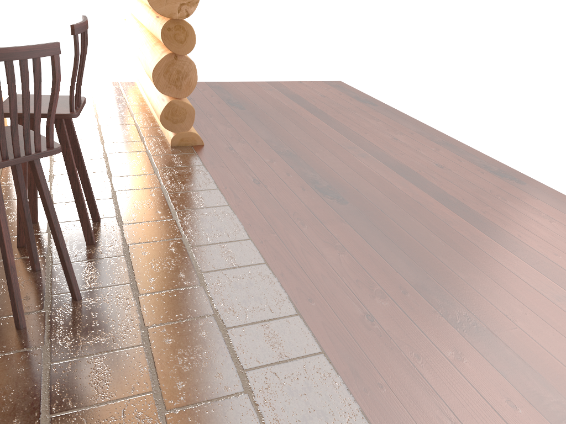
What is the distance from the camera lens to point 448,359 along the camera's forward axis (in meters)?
2.45

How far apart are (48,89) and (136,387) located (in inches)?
205

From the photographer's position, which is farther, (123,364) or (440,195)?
(440,195)

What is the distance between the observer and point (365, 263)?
3172 mm

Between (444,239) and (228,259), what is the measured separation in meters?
1.58

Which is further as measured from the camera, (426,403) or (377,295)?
(377,295)

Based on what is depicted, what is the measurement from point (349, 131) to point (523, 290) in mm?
3065

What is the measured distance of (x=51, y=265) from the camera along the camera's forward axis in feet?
9.42

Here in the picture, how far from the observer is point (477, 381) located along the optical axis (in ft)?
7.64

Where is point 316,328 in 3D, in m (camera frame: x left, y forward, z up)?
(-0.18, 2.57, -0.61)

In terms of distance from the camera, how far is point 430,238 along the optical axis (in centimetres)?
354

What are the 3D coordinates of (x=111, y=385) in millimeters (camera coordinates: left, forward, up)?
(744, 2131, -753)

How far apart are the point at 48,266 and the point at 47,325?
539 millimetres

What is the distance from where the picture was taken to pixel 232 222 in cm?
351

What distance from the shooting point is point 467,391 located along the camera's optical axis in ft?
7.45

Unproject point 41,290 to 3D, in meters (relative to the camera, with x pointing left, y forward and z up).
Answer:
(1.31, 2.66, -0.43)

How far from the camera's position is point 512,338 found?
2.63 m

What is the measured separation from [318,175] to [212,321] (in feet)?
7.15

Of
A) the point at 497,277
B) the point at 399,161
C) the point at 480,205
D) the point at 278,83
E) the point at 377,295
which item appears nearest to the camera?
the point at 377,295

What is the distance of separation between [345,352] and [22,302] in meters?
1.69

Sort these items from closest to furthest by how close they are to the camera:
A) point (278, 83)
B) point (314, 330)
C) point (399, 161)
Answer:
point (314, 330) → point (399, 161) → point (278, 83)

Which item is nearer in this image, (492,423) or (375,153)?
(492,423)

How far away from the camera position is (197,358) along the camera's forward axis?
231cm
